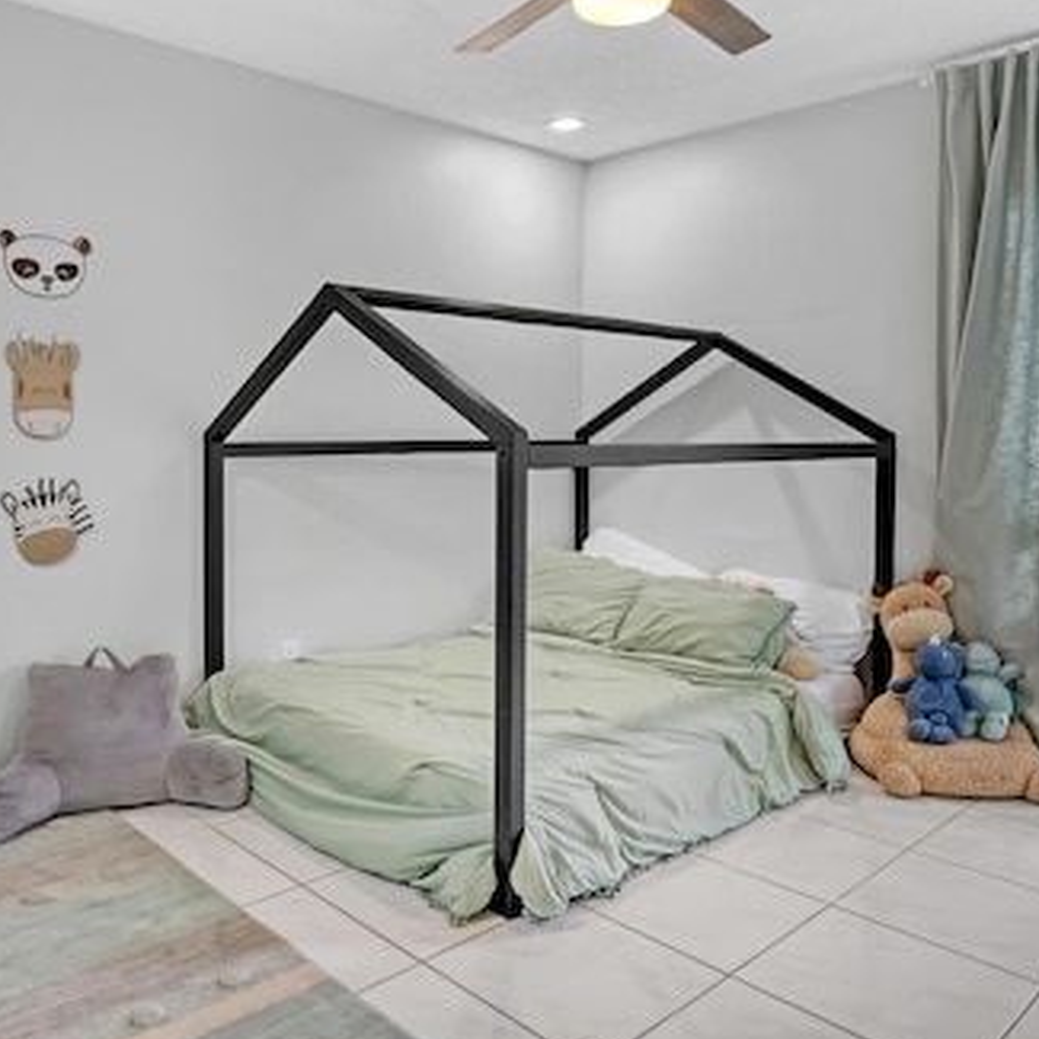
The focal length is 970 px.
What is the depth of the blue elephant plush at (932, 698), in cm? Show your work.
Opposite edges: (937, 638), (937, 746)
Real span: about 33.7 cm
Apparent span = 746 - 638 = 108 px
Distance = focal length * real span / apparent span = 970 * 33.7 / 108 = 302.7 cm
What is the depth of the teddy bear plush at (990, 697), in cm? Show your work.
Opposite edges: (989, 644), (986, 741)
Real span: about 30.3 cm
Apparent span = sqrt((989 - 986)^2 + (741 - 644)^2) = 97 px
Distance = focal length * real span / apparent span = 970 * 30.3 / 97 = 303.0 cm
